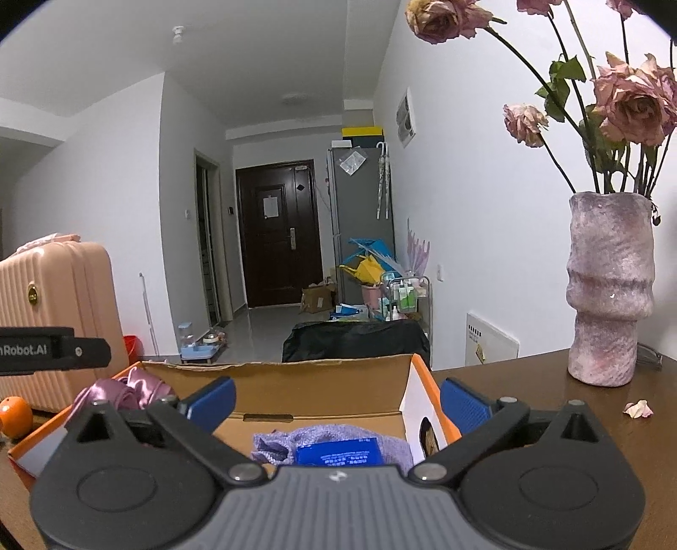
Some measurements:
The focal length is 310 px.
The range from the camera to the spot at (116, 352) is 38.1 cm.
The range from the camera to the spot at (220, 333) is 295.9 cm.
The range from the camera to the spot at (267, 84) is 274.9 cm.
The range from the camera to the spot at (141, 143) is 210.1 cm.
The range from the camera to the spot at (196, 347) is 256.0 cm.
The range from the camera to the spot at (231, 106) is 314.3 cm.
